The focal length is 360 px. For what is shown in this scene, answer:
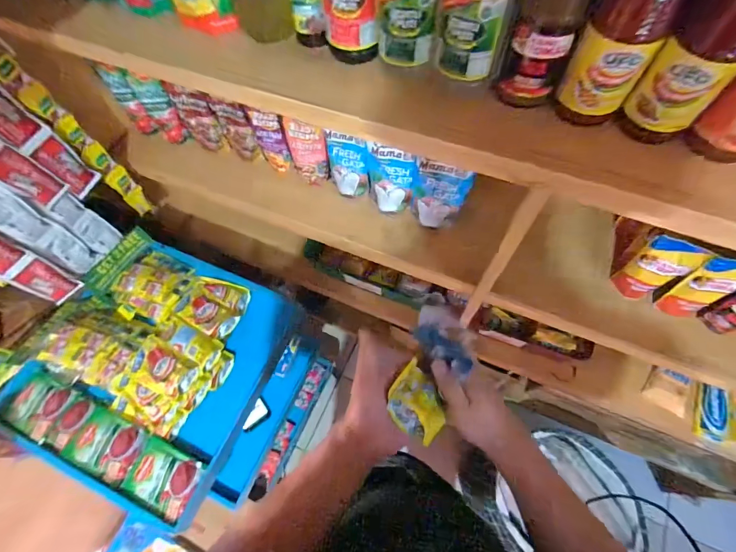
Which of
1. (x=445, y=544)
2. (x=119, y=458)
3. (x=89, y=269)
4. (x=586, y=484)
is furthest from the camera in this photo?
(x=586, y=484)

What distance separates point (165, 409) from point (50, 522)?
41.3cm

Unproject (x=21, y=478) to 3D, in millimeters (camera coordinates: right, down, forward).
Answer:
(-645, 376, 674)

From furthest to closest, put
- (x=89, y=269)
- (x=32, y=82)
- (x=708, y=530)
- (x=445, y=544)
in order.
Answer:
(x=708, y=530), (x=89, y=269), (x=32, y=82), (x=445, y=544)

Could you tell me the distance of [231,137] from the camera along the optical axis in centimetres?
72.3

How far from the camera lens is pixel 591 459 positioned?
92.1 centimetres

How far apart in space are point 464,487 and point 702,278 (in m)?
0.437

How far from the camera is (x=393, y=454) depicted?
0.422 metres

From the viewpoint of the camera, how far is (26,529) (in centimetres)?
71.6

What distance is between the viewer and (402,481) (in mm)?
418

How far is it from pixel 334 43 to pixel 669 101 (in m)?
0.324

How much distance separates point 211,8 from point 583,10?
390 millimetres

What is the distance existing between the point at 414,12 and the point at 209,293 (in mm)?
668

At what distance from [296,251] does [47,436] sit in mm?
621

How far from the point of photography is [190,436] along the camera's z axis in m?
0.696

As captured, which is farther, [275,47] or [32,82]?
[32,82]

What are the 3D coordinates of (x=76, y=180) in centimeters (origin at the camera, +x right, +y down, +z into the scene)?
(-53.0, -17.3, 65.9)

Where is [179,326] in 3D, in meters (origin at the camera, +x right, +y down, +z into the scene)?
(-0.395, 0.106, 0.760)

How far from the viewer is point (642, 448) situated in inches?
41.64

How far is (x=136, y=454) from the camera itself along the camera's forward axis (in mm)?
663

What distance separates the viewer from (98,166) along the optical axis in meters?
0.691

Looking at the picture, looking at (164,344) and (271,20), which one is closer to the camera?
(271,20)

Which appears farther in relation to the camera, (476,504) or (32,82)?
(32,82)
